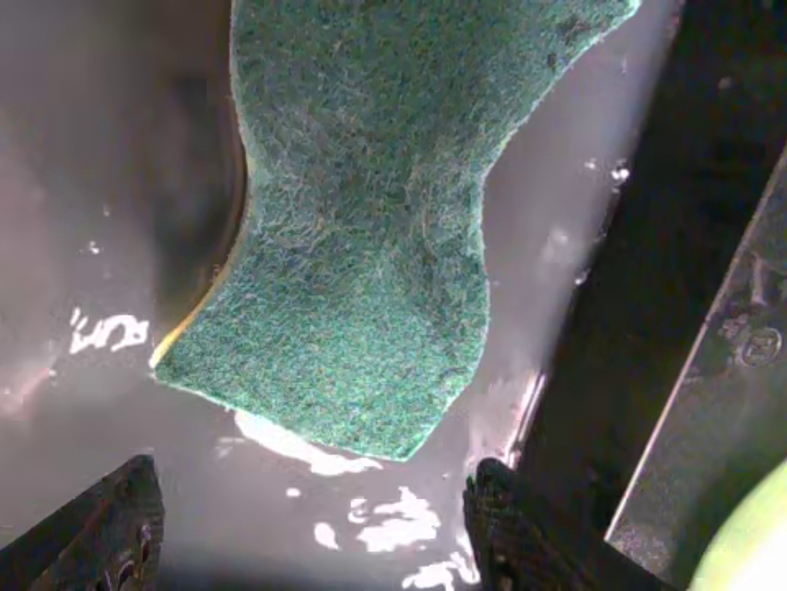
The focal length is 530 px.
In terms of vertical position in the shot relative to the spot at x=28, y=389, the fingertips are further down.
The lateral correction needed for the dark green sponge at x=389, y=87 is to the right.
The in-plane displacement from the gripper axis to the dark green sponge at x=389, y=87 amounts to 15 mm to the right and 63 mm up.
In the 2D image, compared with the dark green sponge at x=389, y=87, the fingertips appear lower.
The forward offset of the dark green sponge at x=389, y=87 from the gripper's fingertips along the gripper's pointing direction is 38 mm.
